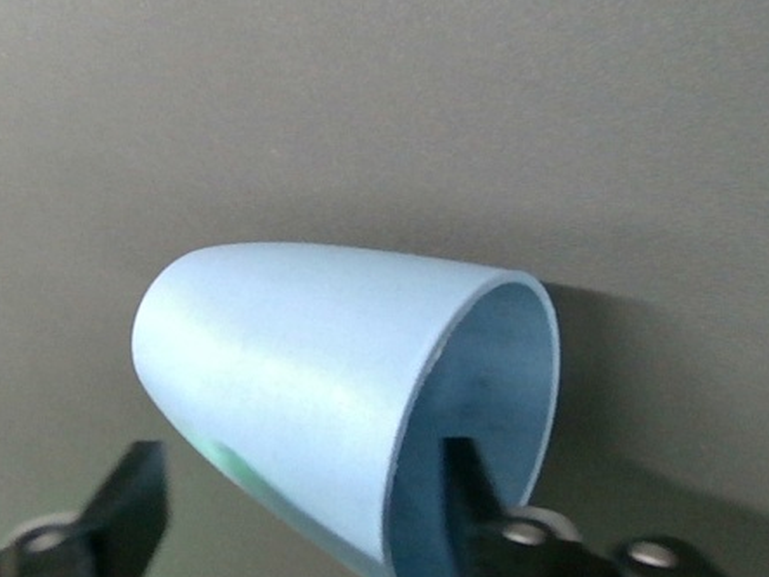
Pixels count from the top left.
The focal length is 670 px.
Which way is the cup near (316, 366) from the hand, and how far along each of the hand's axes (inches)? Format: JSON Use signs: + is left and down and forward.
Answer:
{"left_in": -0.2, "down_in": -1.6, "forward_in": -1.0}
